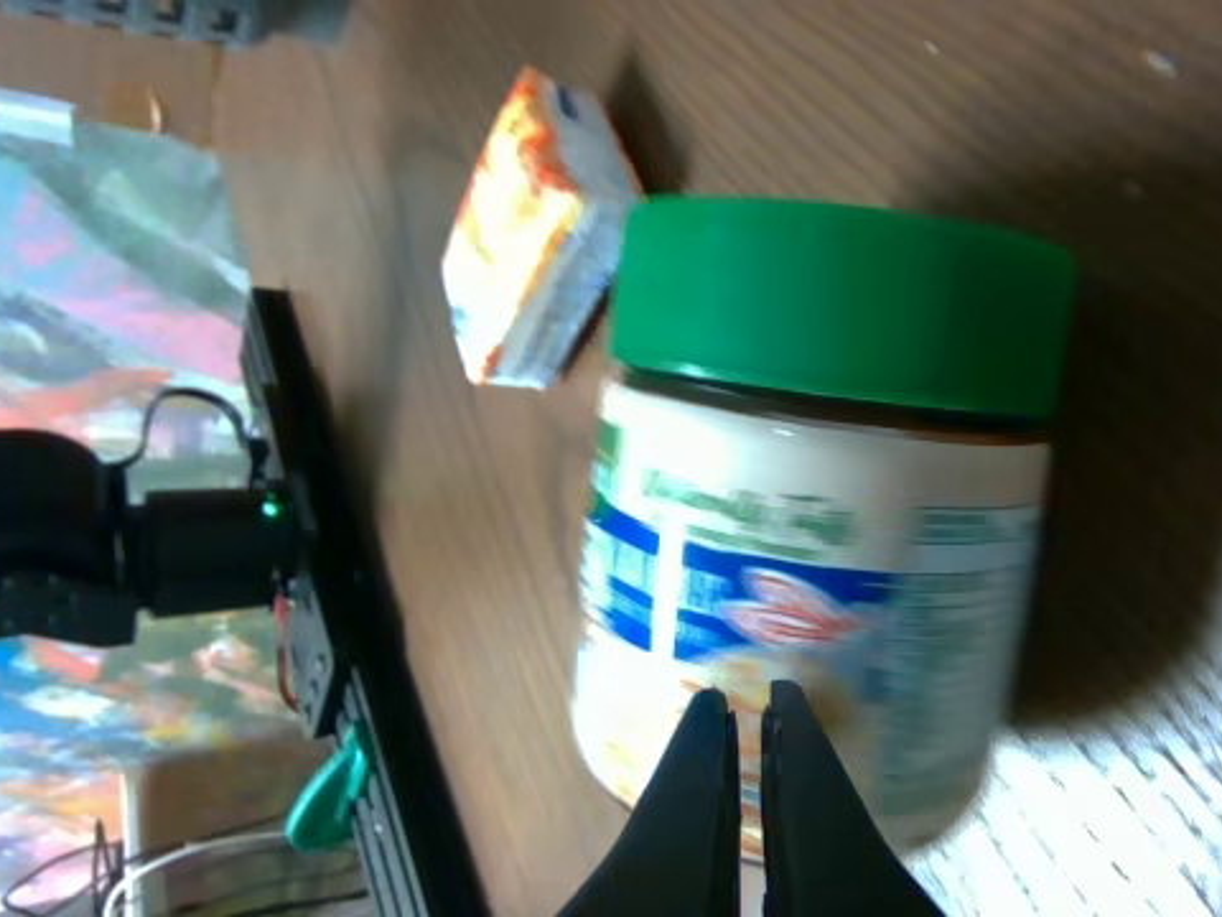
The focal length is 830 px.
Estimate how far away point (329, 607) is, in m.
0.38
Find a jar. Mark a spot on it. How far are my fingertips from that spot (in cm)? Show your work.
Where the fingertips would meet: pixel (731, 758), depth ≈ 9.5 cm
Jar: pixel (828, 398), depth ≈ 10.0 cm
Forward = object depth − fingertip depth = 10.0 − 9.5 = 0.5 cm
Right of the fingertips ≈ 1.2 cm
Down from the fingertips ≈ -4.2 cm
Straight-line distance = √(forward² + right² + down²) = √(0.5² + 1.2² + (-4.2)²) = 4.4 cm
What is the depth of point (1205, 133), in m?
0.12
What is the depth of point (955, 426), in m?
0.10
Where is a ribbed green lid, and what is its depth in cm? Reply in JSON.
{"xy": [856, 304], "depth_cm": 9.6}
